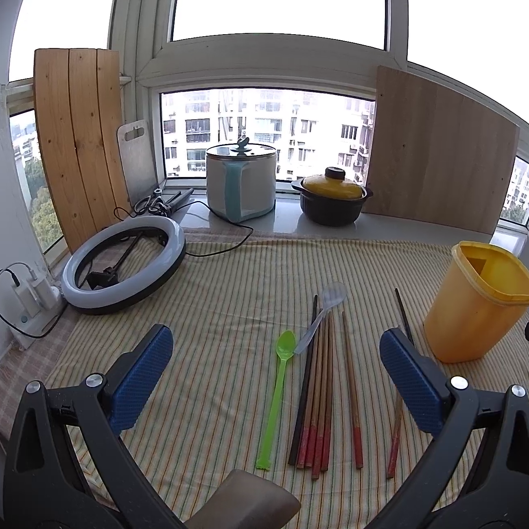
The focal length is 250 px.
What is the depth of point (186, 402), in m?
0.224
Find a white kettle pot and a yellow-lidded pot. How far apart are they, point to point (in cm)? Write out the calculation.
White kettle pot: pixel (241, 185), depth ≈ 49.4 cm
Yellow-lidded pot: pixel (332, 200), depth ≈ 51.8 cm
Difference across the image ≈ 19.2 cm
Depth difference = 51.8 - 49.4 = 2.4 cm
Distance = √(difference across the image² + depth difference²) = √(19.2² + 2.4²) = 19.3 cm
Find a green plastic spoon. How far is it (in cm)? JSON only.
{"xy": [278, 391], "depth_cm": 24.4}
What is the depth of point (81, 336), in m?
0.261
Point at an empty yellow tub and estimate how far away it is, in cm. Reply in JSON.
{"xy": [480, 313], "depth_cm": 20.2}
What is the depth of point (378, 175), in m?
0.597
